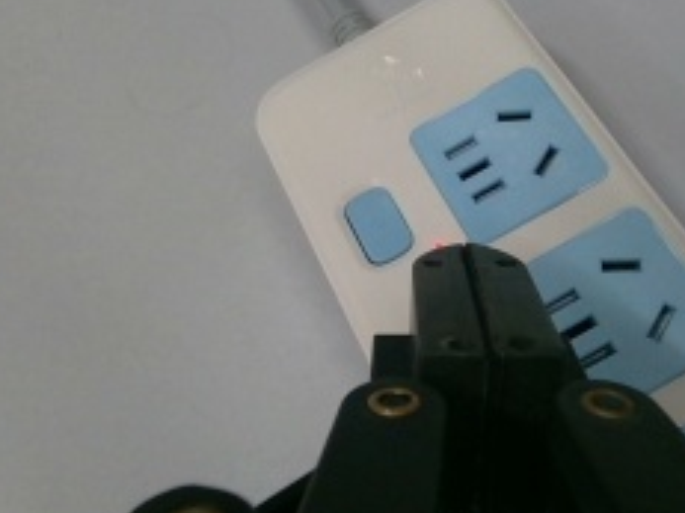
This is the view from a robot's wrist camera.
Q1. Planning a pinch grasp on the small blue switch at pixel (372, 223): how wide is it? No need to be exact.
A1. Around 1 cm.

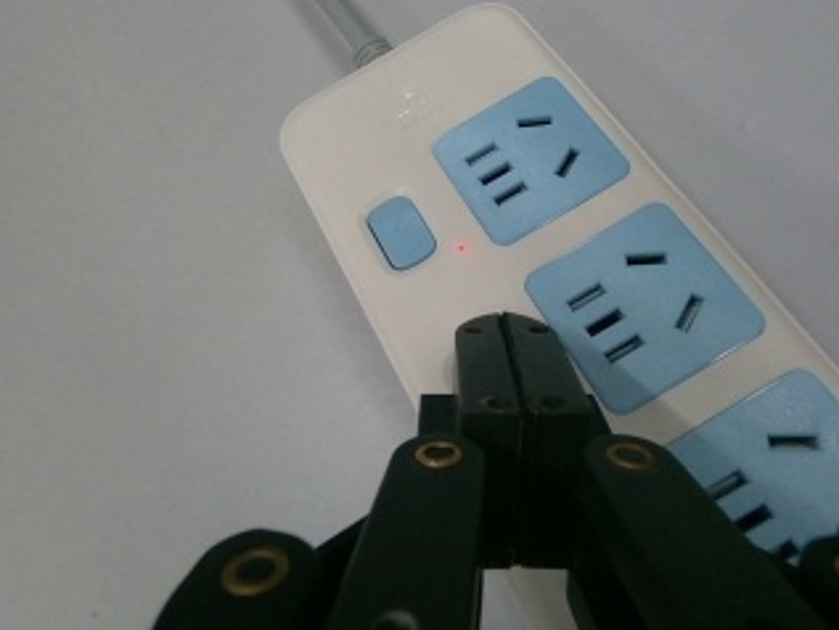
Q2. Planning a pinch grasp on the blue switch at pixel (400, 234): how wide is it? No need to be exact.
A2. Around 1 cm.

